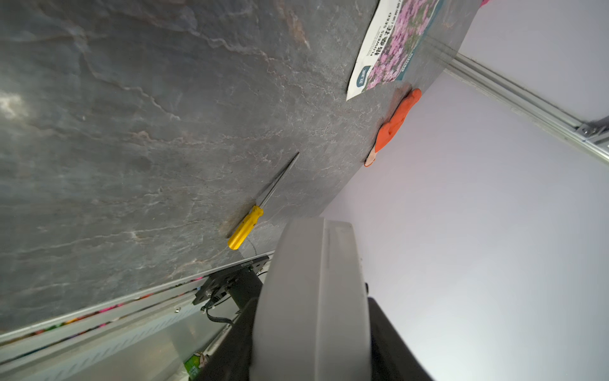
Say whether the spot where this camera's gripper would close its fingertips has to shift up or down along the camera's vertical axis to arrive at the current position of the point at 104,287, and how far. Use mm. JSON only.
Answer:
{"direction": "down", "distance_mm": 36}

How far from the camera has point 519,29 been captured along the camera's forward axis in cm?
48.0

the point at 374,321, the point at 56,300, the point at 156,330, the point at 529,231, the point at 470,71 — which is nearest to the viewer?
the point at 374,321

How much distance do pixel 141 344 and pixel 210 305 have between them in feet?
0.417

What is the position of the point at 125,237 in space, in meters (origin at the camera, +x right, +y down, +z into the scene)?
(-0.150, 0.038, 0.176)

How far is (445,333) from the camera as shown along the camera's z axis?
1.933 ft

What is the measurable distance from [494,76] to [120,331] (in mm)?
958

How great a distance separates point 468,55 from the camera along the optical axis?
619 mm

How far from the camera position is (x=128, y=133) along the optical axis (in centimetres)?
12.8

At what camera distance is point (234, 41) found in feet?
0.449

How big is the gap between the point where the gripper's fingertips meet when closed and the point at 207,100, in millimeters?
140

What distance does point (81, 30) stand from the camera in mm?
89

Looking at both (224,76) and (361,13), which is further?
(361,13)

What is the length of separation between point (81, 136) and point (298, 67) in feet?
0.516

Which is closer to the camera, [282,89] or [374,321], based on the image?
[374,321]

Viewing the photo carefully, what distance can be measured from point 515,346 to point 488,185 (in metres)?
0.394

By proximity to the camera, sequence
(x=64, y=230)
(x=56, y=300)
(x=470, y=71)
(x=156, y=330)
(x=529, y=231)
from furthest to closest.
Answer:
(x=470, y=71), (x=529, y=231), (x=156, y=330), (x=56, y=300), (x=64, y=230)

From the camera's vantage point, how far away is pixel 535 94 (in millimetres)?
575

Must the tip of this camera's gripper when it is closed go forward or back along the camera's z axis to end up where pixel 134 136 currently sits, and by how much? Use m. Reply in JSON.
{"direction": "forward", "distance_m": 0.035}

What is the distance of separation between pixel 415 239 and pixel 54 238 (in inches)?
27.56

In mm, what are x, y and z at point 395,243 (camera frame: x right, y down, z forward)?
(264, 156, 644)

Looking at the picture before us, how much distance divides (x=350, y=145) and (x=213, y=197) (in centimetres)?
30.3

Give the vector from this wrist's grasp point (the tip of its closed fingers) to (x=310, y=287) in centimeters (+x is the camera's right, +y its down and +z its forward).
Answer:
(0.1, -1.9, -2.2)

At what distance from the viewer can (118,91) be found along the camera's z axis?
111 mm

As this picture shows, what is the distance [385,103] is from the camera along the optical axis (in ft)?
1.411

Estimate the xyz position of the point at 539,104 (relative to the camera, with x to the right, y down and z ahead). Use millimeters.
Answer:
(625, -210, 573)

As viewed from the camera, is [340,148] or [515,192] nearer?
[340,148]
